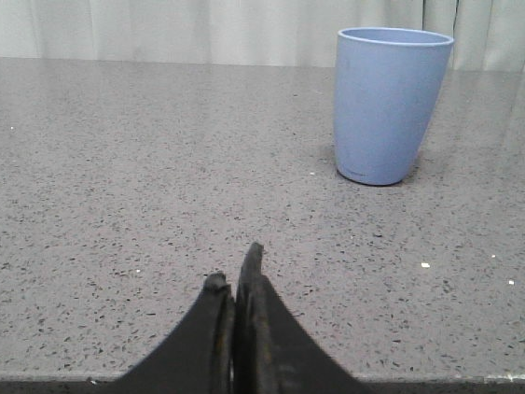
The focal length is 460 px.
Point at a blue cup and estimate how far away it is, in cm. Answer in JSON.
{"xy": [389, 74], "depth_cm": 30.0}
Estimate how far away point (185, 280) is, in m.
0.24
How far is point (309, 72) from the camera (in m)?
0.73
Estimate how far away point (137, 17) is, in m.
0.72
